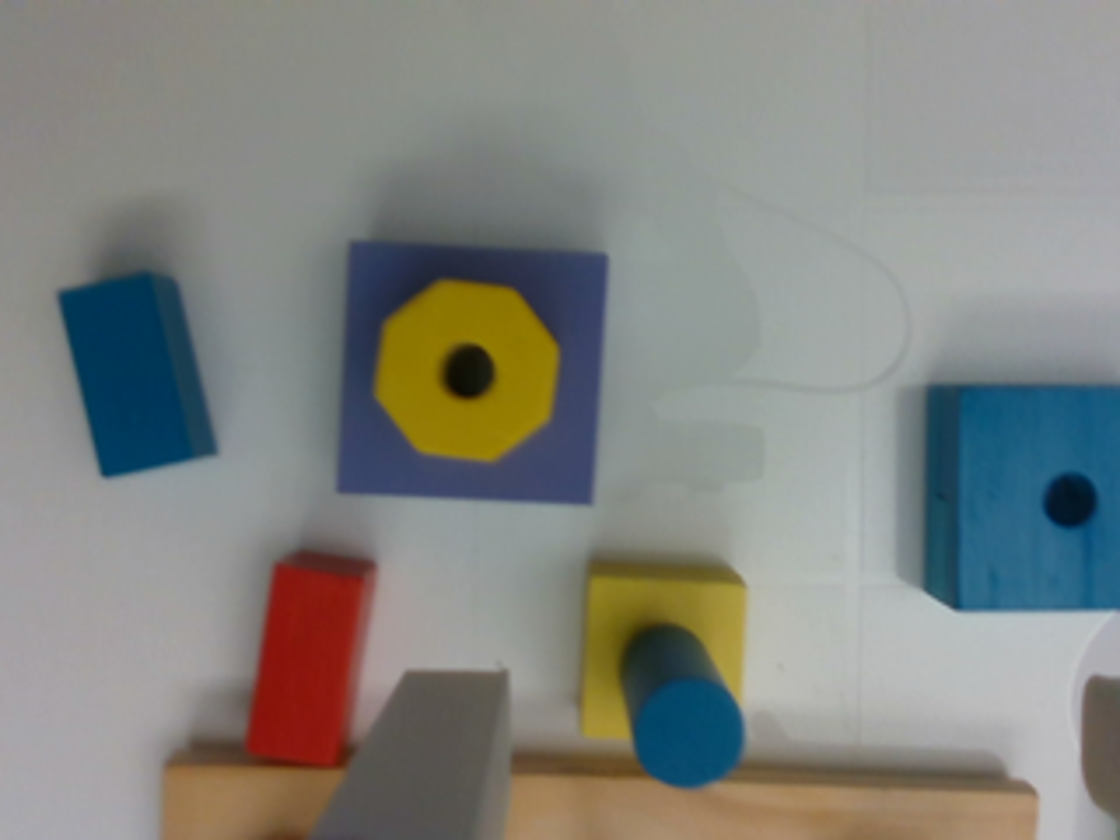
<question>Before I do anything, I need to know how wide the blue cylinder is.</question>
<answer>2.6 cm</answer>
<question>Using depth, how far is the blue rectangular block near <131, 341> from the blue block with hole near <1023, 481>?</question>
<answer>27.9 cm</answer>
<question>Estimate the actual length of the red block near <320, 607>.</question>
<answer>6.3 cm</answer>
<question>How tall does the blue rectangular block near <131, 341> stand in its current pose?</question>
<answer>2.4 cm</answer>
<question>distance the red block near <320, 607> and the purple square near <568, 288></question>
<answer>12.6 cm</answer>
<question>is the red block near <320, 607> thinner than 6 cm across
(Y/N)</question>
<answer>Y</answer>
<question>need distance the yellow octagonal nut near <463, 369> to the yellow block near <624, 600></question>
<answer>8.8 cm</answer>
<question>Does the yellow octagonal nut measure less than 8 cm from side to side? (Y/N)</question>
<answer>Y</answer>
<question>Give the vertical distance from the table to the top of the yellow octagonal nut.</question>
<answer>5.9 cm</answer>
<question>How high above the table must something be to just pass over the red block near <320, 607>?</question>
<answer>2.7 cm</answer>
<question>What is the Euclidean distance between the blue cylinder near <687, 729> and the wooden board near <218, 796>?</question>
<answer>16.6 cm</answer>
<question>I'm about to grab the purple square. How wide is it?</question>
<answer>7.9 cm</answer>
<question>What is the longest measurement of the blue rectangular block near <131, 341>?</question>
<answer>6.0 cm</answer>
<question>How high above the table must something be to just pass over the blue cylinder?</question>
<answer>9.2 cm</answer>
